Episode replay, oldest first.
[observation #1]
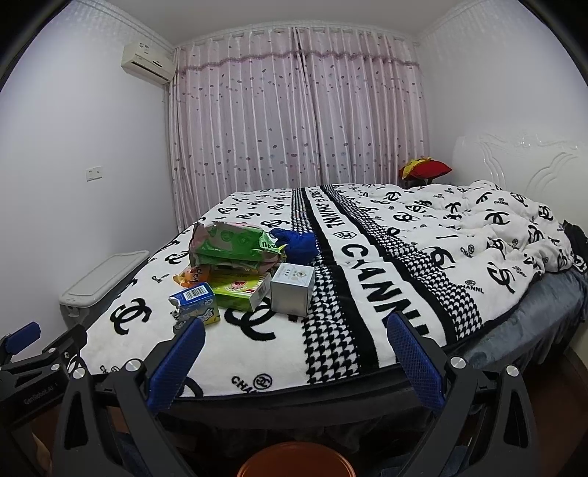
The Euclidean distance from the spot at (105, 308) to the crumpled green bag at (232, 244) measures one hundred four centimetres.
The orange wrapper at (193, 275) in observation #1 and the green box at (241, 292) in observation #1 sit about eleven centimetres from each other.
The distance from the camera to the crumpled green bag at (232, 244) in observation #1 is forty centimetres.
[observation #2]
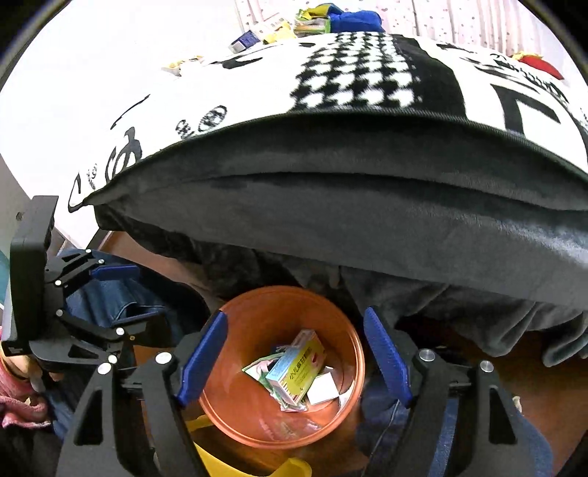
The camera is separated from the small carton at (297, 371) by thirty-eight centimetres.
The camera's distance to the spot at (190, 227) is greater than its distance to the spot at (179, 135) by thirteen centimetres.
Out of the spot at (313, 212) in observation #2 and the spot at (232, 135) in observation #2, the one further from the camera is the spot at (313, 212) in observation #2.
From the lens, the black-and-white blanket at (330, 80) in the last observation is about eleven centimetres away.
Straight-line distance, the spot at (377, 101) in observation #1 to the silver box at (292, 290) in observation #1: two hundred sixty-two centimetres.
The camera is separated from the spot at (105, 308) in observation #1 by eighty-five centimetres.
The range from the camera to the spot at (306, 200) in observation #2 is sixteen centimetres.
